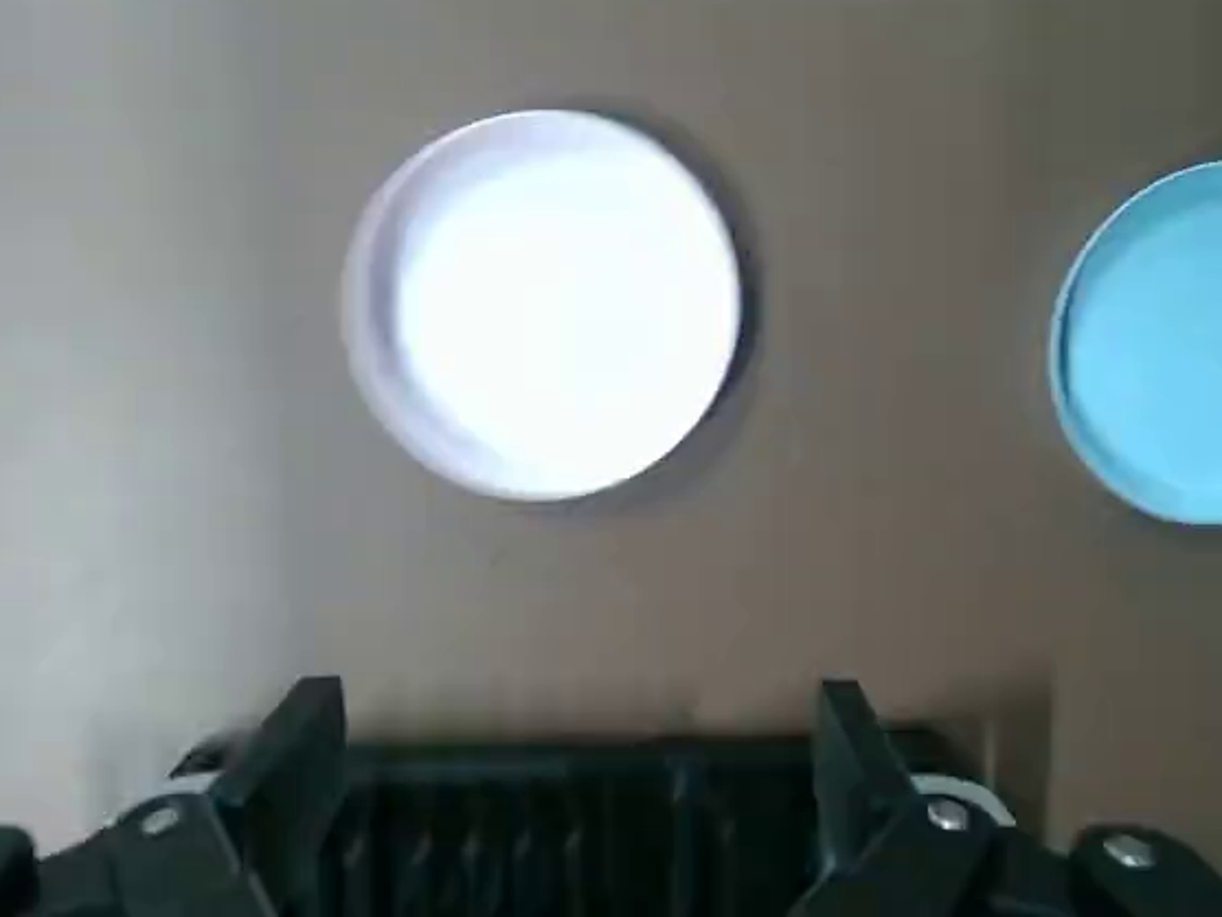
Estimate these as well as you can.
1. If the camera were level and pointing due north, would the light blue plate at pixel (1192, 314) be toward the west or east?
east
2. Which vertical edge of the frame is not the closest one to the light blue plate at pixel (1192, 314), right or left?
left
